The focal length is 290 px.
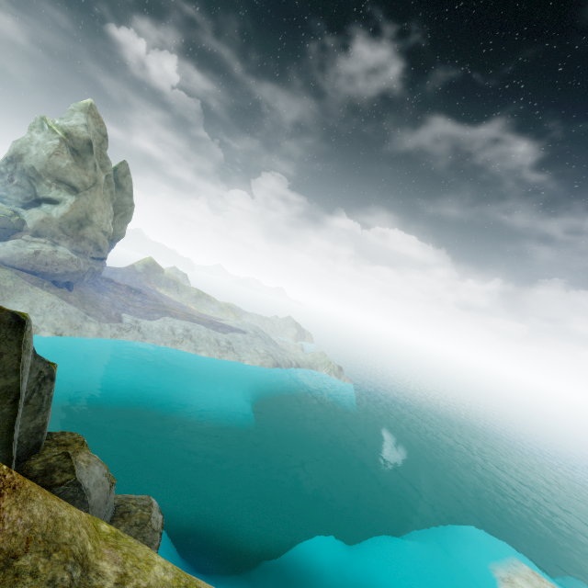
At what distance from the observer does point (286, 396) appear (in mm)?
54875

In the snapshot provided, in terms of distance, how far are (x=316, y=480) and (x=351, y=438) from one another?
15.0 metres

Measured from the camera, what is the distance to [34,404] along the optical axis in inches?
394

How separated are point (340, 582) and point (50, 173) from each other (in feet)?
195

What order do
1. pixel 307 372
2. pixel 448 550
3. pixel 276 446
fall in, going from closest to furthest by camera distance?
pixel 448 550, pixel 276 446, pixel 307 372

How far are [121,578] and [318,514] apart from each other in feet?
116

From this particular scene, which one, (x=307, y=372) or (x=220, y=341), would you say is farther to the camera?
(x=307, y=372)

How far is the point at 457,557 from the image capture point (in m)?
22.0

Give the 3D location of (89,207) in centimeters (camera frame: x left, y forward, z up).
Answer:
(3248, 4672, 1380)

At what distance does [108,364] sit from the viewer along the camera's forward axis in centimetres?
3516

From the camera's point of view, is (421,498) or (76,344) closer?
(76,344)

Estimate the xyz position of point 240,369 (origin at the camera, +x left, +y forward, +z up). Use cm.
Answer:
(881, 4822, -1243)

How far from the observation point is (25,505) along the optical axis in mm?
5172

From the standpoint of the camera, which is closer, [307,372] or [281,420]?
[281,420]

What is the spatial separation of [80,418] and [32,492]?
31.7 meters

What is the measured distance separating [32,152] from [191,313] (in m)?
35.4

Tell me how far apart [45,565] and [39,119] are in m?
62.5

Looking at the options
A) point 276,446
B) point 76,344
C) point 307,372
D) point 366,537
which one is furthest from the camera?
point 307,372

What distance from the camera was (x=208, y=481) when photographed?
33.1 meters

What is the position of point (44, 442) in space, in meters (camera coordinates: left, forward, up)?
(9.72, 11.46, -5.78)

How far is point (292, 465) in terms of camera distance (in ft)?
139

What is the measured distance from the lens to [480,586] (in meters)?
19.7

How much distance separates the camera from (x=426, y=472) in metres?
55.3
